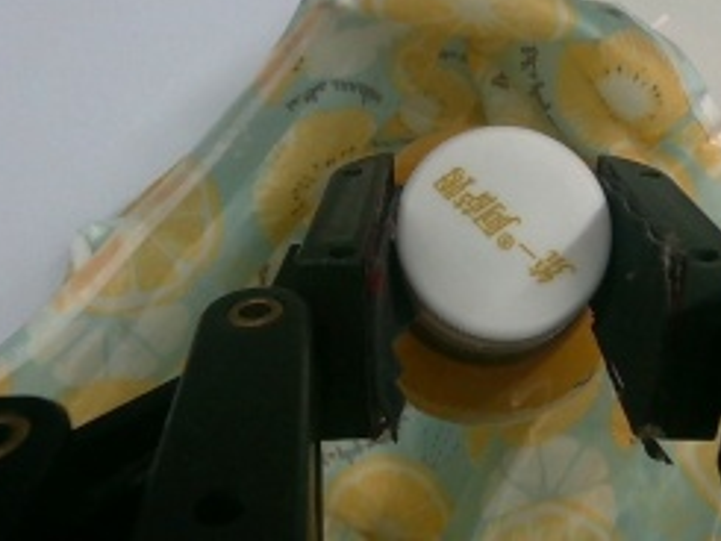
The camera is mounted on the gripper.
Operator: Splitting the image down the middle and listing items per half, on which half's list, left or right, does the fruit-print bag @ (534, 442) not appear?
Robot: left
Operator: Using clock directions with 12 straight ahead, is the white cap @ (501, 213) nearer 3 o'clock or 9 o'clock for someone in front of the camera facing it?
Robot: 9 o'clock
